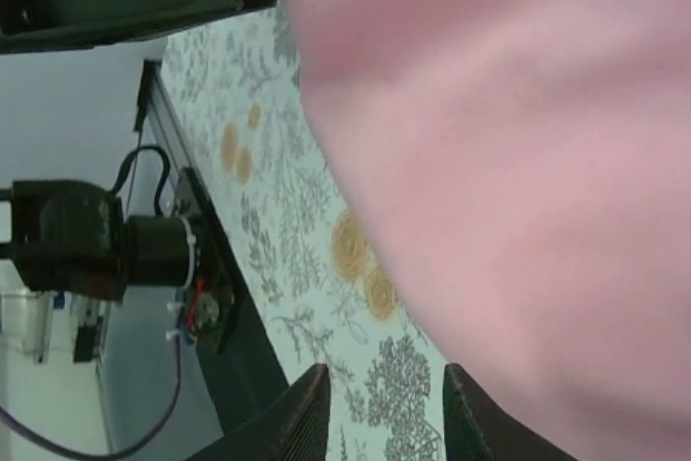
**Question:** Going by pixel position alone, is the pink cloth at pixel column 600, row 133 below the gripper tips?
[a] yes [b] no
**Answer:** [b] no

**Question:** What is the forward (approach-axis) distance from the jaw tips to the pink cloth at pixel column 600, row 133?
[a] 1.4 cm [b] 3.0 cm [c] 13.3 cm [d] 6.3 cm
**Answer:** [d] 6.3 cm

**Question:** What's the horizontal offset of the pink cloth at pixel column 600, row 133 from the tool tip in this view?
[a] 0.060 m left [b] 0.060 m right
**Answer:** [b] 0.060 m right

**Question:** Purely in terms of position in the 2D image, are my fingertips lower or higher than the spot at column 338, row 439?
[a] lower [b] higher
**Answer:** [b] higher

